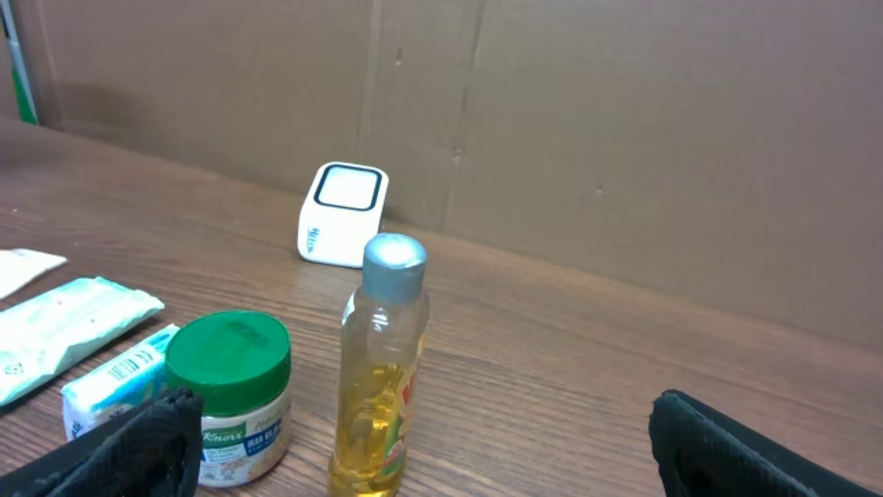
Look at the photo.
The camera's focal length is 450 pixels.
1. Image-frame direction for moving the small packet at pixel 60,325 into line with the gripper: left or right?
Right.
2. the spot where the bottle at pixel 388,308 is: what camera-relative move (left/right, up/down, forward/back) gets the small packet at pixel 60,325 there? (Unit: m) Roughly is fine.
0.26 m right; 0.03 m up; 0.11 m back.
3. which way does the jar need to move to get to the bottle? left or right?
Right.
